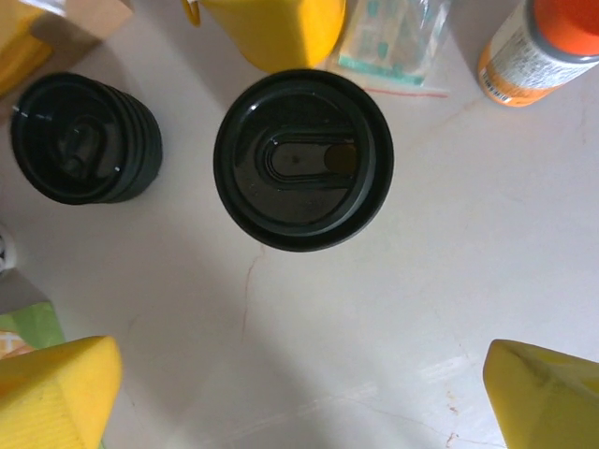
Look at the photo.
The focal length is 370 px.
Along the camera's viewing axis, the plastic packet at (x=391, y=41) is 26.4 cm out.
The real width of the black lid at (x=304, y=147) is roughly 8.4 cm.
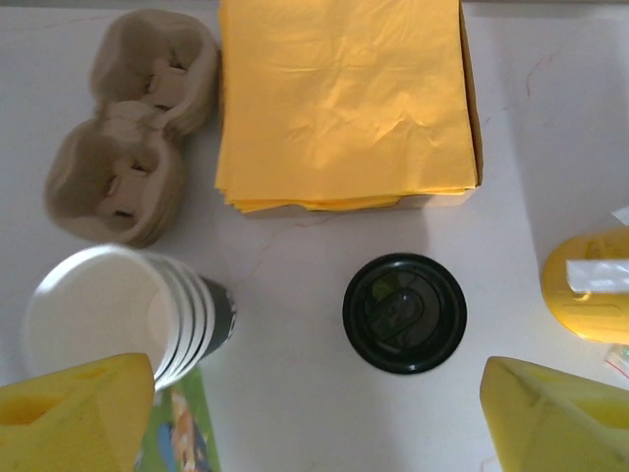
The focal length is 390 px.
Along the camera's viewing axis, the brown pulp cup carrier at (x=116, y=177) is 36.2 cm out.
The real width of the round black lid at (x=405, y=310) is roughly 8.9 cm.
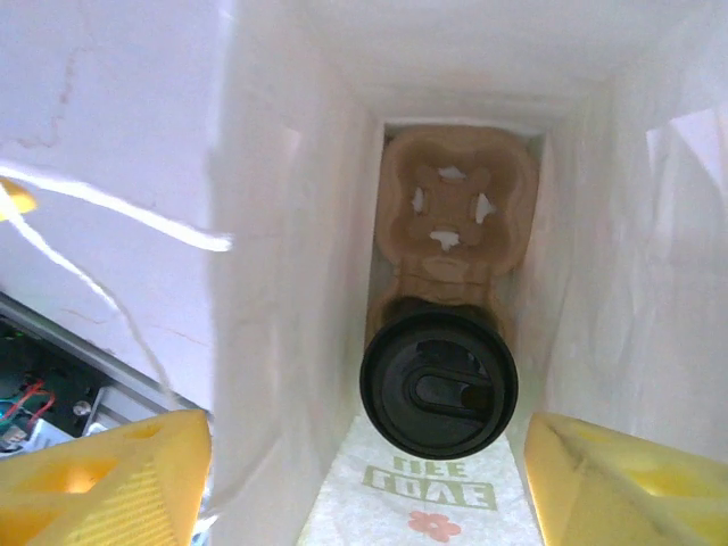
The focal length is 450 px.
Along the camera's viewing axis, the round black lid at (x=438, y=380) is 24.4 cm out.
